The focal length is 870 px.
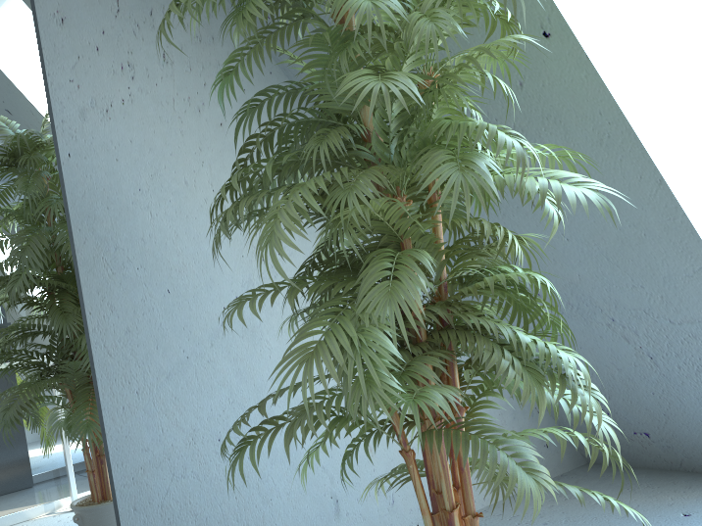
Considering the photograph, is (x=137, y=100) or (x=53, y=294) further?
(x=137, y=100)

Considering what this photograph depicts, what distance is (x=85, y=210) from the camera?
265 centimetres

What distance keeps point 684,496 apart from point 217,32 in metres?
2.43

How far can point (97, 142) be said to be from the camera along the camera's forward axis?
2697 millimetres

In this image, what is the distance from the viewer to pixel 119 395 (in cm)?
265

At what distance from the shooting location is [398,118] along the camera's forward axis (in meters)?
1.96

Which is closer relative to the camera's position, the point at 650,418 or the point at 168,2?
the point at 168,2

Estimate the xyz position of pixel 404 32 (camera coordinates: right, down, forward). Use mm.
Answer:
(111, -482, 1831)

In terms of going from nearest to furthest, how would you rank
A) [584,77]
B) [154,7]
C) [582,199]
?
1. [582,199]
2. [584,77]
3. [154,7]

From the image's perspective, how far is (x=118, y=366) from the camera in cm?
266

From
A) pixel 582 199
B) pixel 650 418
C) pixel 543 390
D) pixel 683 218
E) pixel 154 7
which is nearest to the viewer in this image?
pixel 582 199

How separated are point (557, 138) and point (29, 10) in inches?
65.7

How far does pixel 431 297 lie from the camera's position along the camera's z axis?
2.09m

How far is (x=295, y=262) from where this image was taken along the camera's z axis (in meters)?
3.12

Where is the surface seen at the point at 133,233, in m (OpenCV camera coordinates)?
(-0.69, -0.09, 2.74)

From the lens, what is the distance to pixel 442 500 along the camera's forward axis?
2013 mm

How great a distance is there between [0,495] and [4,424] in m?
0.20

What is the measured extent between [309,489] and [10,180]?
1450mm

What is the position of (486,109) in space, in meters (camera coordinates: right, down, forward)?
(0.43, -0.49, 2.79)

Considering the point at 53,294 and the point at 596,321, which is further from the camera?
the point at 596,321

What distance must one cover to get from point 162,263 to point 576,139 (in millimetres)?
1352

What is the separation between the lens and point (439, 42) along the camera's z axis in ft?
6.46

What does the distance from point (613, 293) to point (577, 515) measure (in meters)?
0.87
